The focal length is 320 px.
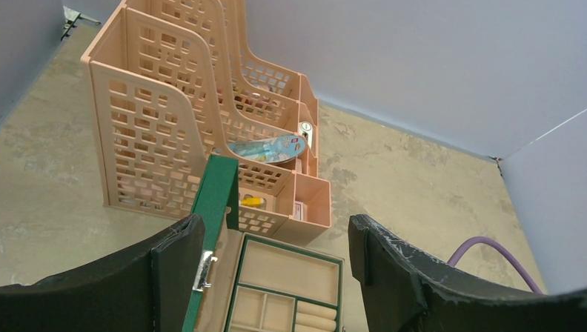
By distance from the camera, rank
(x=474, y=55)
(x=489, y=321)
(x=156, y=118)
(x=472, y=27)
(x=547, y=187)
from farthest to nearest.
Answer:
1. (x=547, y=187)
2. (x=474, y=55)
3. (x=472, y=27)
4. (x=156, y=118)
5. (x=489, y=321)

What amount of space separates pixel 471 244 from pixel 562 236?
28.6 centimetres

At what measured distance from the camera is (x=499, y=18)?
60.4cm

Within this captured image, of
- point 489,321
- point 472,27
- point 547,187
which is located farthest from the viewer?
point 547,187

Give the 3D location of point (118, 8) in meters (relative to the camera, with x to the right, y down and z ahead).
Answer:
(-0.160, -0.144, 0.291)

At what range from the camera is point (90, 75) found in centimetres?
26.0

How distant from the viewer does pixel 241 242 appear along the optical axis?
44.2 centimetres

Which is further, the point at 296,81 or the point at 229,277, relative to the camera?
the point at 296,81

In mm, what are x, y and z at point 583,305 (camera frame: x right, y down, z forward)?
(34, 16, 37)

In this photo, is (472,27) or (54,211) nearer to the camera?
(54,211)

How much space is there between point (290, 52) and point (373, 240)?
621 mm

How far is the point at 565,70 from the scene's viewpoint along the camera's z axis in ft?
2.299

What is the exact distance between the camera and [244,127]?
0.544m

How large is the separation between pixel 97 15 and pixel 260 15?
325 mm

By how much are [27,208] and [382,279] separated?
492 mm

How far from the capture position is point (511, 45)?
65.1 cm

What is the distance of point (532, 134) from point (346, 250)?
690mm

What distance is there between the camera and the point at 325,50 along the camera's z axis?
671 millimetres

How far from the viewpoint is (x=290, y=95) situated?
0.659 metres

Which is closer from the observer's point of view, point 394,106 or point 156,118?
point 156,118

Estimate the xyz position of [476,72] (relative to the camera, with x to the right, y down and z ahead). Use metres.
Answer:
(0.413, -0.211, 0.708)

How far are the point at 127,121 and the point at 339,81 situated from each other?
0.524m

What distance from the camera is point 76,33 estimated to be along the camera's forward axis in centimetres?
60.0
